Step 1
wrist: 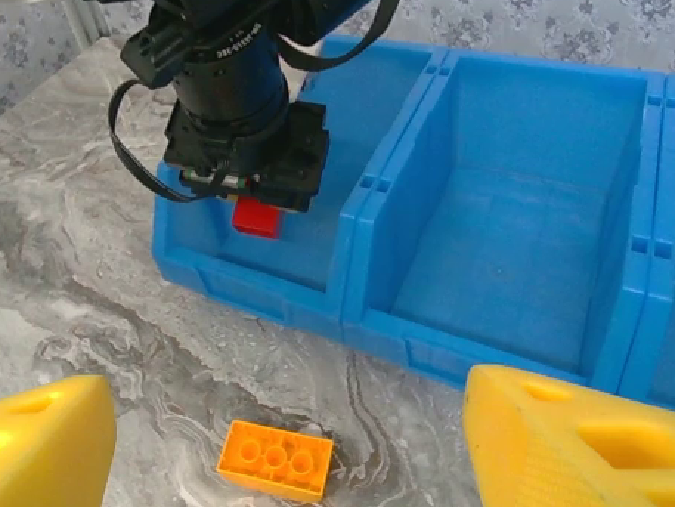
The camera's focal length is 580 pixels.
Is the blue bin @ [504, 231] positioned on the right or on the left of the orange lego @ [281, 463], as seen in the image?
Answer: right
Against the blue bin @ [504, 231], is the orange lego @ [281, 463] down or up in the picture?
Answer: down
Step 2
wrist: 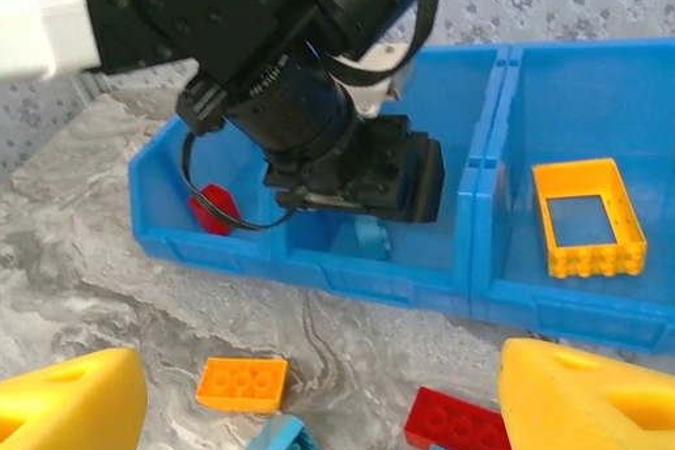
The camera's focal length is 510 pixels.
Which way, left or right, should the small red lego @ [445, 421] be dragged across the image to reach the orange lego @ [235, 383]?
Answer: left
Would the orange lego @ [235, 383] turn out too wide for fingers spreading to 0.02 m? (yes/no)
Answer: yes
